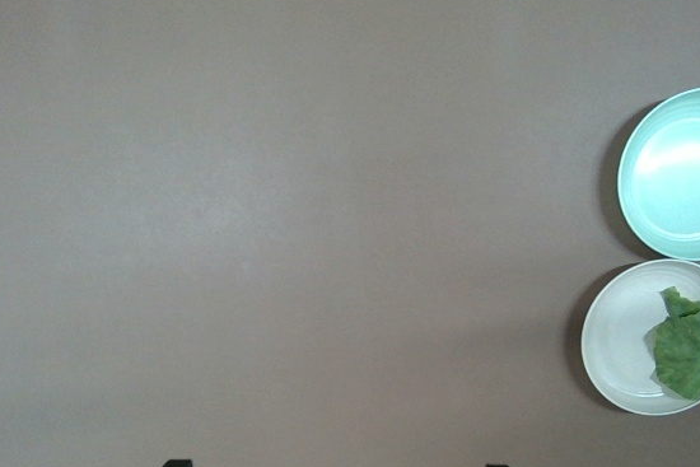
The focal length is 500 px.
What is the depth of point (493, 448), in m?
0.65
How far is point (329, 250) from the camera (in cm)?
61.7
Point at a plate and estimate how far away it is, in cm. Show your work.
Location: (695, 182)
Endpoints: (695, 89), (695, 260)
Size in pixels = 260 - 89 = 171 px
Actual size ~ 19.8 cm
Depth = focal length * actual size / size in pixels = 500 * 19.8 / 171 = 57.9 cm
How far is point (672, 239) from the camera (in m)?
0.60
